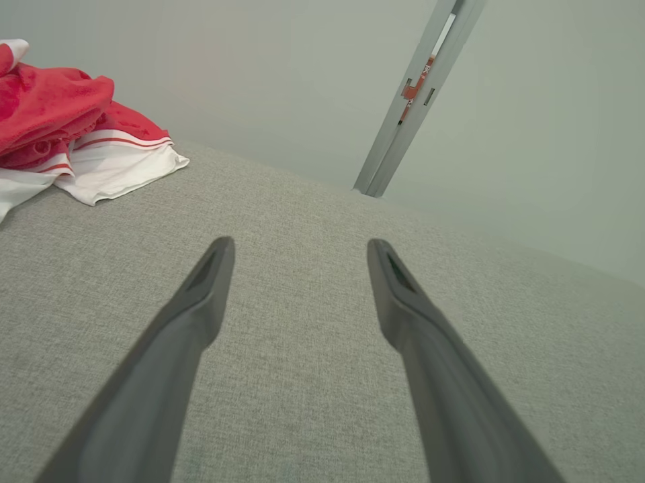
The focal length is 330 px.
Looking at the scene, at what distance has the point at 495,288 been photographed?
14.83 inches

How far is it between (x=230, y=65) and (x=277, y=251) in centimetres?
50.8

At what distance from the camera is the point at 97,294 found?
0.200 meters

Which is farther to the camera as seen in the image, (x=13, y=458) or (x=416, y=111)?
(x=416, y=111)

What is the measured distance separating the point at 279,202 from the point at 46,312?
0.766ft

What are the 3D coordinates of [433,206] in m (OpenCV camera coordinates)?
(0.266, -0.087, 0.823)

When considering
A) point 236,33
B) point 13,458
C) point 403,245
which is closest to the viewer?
point 13,458

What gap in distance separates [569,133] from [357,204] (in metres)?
0.588

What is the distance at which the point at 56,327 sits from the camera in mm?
176

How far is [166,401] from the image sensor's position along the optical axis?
6.0cm

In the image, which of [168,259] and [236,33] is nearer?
[168,259]

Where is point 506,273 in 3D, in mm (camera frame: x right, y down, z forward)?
(222, 38, 417)

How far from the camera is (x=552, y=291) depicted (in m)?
0.423

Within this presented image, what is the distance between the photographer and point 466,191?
31.53 inches

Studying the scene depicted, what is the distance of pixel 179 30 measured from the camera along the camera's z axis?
581 mm

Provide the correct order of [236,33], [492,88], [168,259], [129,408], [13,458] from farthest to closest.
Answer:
[492,88] > [236,33] > [168,259] > [13,458] > [129,408]

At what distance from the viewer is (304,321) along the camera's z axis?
9.56 inches

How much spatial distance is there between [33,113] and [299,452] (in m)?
0.302

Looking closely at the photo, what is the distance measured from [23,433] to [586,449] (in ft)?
1.174

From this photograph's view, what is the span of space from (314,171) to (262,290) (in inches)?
21.66

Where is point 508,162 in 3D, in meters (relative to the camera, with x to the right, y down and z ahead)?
(0.413, -0.177, 0.760)

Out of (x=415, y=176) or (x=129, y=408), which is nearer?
(x=129, y=408)

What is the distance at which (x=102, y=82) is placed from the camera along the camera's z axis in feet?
0.962
